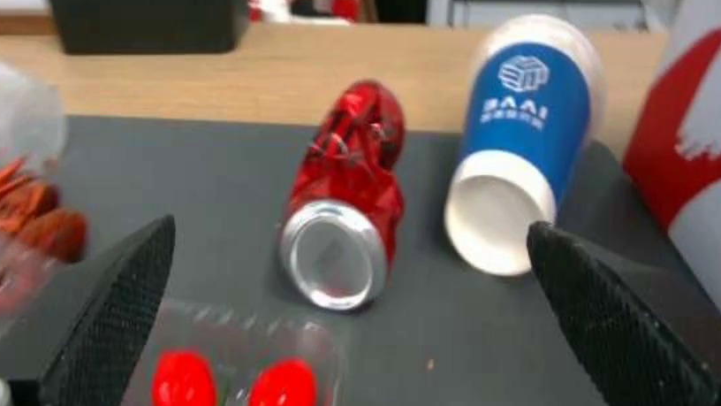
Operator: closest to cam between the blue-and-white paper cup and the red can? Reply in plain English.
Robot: The red can sits closer.
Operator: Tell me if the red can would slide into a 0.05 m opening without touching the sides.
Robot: No.
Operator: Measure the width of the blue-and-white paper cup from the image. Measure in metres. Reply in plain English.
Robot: It measures about 0.067 m.
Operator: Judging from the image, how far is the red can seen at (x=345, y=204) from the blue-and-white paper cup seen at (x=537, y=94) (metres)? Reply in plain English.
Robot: Roughly 0.133 m.
